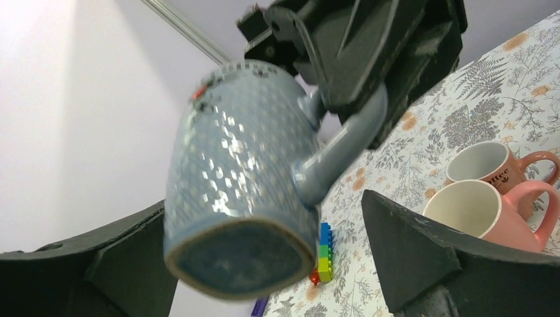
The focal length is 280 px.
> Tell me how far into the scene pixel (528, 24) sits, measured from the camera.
55.2 centimeters.
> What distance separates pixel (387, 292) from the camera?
11.4 centimeters.
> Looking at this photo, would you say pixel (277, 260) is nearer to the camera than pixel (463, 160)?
Yes.
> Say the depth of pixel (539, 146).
37.4 centimeters.
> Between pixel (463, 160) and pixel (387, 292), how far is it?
31.2 centimeters.
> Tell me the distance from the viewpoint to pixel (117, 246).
7.9 centimeters.
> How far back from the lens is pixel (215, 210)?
7.8 centimeters.
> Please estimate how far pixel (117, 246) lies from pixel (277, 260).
4.6 centimeters.
